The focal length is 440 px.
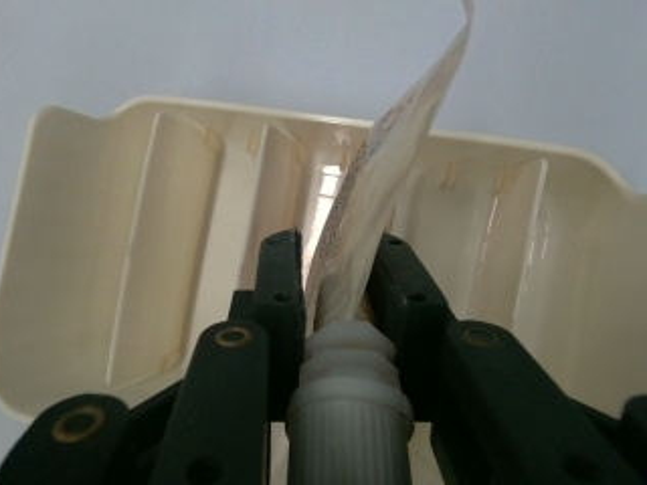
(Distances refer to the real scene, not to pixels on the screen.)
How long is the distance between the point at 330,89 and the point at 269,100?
0.111 ft

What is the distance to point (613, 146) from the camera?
0.22m

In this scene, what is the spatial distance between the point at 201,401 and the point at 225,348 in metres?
0.01

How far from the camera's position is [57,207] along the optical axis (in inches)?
7.03

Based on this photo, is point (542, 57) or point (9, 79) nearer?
point (542, 57)

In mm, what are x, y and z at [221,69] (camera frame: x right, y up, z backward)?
(-59, 99, -246)

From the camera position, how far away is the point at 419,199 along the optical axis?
0.23 meters

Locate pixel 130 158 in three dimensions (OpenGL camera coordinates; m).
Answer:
(-0.097, 0.042, -0.212)

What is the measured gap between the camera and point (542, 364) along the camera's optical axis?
209 mm

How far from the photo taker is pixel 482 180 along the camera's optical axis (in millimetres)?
218

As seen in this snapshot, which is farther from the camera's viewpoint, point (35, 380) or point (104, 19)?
point (104, 19)

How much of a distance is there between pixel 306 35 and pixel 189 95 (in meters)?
0.07

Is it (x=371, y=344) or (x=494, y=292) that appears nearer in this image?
(x=371, y=344)

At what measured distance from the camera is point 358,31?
0.24m

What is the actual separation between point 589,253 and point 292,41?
0.18m

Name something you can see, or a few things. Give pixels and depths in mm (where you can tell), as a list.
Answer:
- soft tube (381, 152)
- divided cream tray (87, 233): 196 mm

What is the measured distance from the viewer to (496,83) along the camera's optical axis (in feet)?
0.74

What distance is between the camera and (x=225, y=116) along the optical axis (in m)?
0.20
